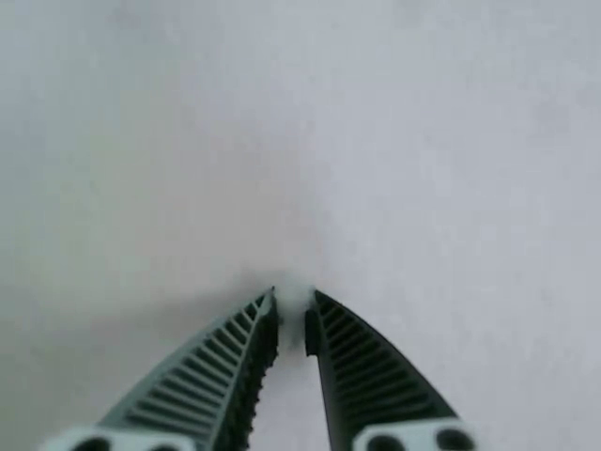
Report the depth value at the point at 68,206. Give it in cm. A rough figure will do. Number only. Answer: 15
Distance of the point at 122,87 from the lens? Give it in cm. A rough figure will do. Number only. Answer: 15
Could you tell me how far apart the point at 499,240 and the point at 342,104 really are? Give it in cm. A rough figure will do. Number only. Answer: 8
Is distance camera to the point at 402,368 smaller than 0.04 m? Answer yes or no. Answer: no
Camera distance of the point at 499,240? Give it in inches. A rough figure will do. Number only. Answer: 6
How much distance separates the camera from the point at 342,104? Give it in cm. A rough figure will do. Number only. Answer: 16
